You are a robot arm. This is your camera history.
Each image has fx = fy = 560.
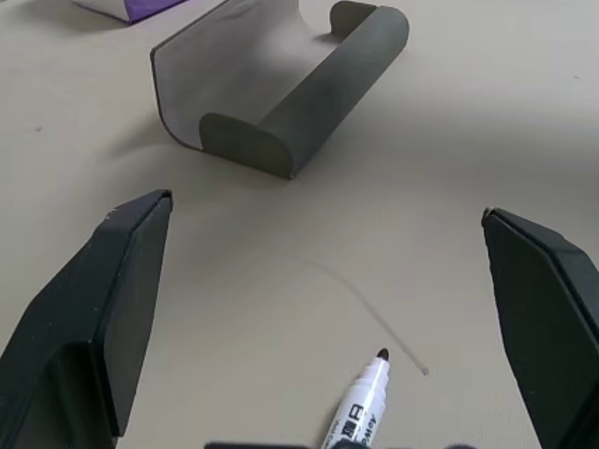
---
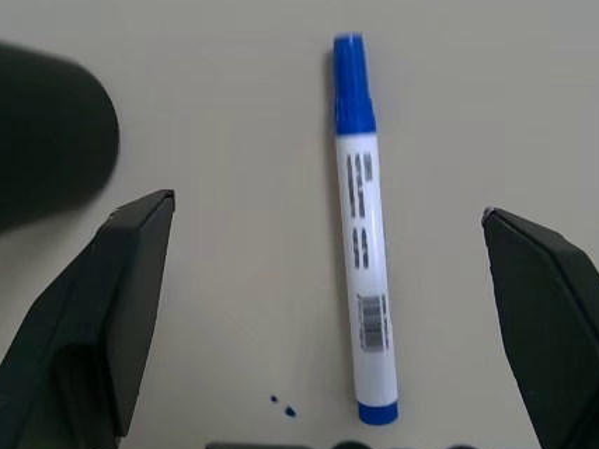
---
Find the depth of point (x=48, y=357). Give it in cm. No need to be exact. roughly 7 centimeters
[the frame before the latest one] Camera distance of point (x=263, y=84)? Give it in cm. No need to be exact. roughly 35 centimeters
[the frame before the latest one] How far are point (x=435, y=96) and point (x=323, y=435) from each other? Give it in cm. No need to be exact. roughly 22 centimeters
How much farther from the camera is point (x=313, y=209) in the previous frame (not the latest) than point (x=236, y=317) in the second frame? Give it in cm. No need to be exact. 6 centimeters
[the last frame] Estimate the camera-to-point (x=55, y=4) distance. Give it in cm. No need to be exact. roughly 21 centimeters
